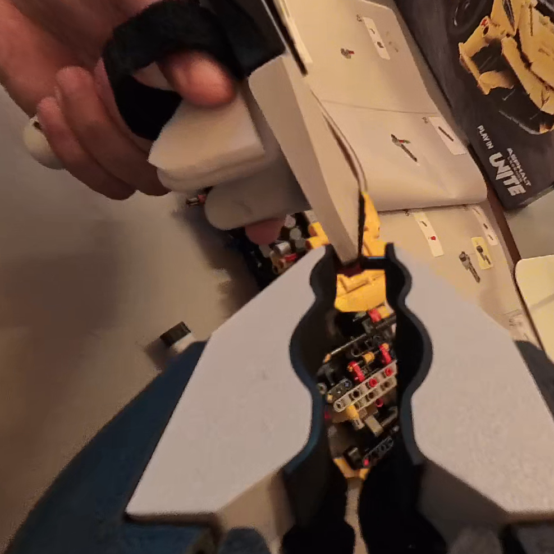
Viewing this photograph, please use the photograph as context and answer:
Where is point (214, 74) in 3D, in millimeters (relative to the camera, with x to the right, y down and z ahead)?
(-17, -63, 153)

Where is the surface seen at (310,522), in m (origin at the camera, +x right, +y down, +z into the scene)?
(0.023, 0.148, 0.265)

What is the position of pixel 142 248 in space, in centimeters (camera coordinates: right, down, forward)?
(-7.6, -1.6, 29.9)

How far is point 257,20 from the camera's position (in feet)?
0.471

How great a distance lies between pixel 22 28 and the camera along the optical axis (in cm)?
20.6

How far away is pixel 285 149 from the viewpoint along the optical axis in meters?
0.140

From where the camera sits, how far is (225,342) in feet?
0.322

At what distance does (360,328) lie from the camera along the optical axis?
0.298m

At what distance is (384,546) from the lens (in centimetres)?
27.3

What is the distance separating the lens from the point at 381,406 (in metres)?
0.311

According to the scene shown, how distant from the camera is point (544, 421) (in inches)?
2.66

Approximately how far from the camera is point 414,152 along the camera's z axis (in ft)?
1.430
